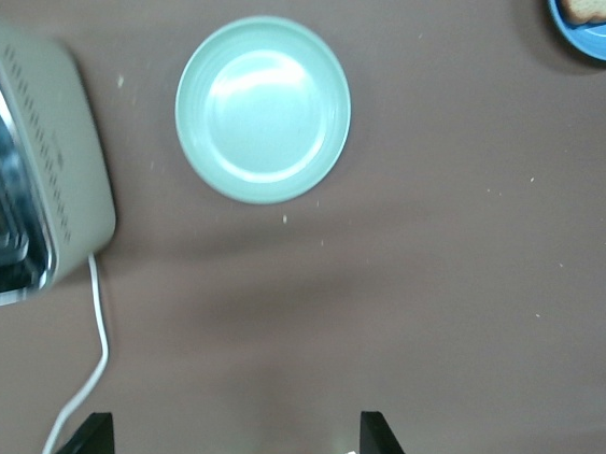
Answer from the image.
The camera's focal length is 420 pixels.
With respect to the gripper tips, the lateral displacement of the toaster at pixel (14, 188) is 19.8 cm to the left.
With respect to the gripper tips, the lateral displacement of the pale mint-green plate at pixel (263, 99) is 0.7 cm to the right.
The axial distance from the jaws to the pale mint-green plate at pixel (263, 99) is 34.2 cm.
Relative to where the jaws point in the wrist view, the pale mint-green plate at pixel (263, 99) is 22.3 cm up.
To be level with the toaster at pixel (14, 188), the gripper must still advance 18.9 cm.
The up/down offset of the toaster at pixel (14, 188) from the tool axis, in the gripper frame, is 10.7 cm up.
